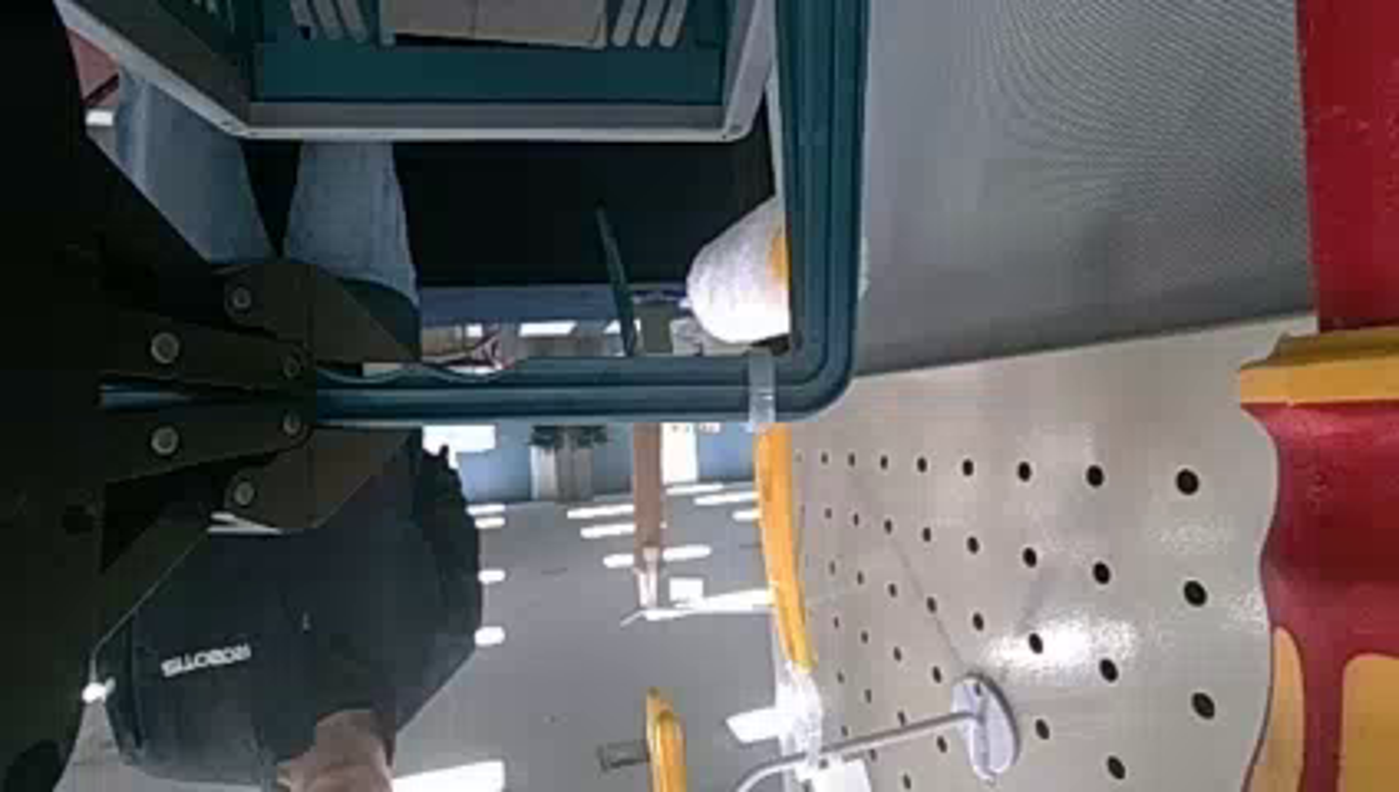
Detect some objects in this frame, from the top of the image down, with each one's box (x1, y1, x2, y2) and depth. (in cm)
1. red and yellow post: [1241, 0, 1399, 792]; 8.0 cm
2. white perforated panel: [798, 323, 1300, 792]; 21.9 cm

